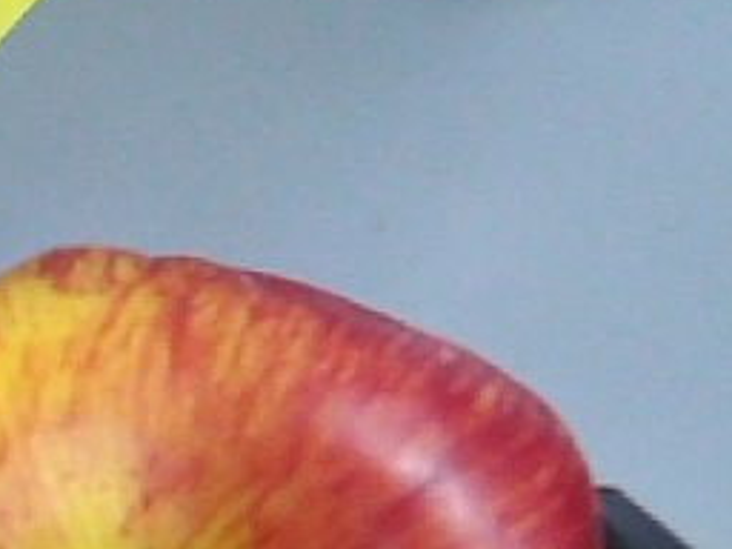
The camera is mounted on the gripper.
The z-distance from the camera to the point at x=247, y=516 is 0.3 feet.
The point at x=601, y=55 lies at roughly 4.3 feet from the camera.
The point at x=144, y=58 and the point at x=599, y=287 sit about 1.5 feet from each other.
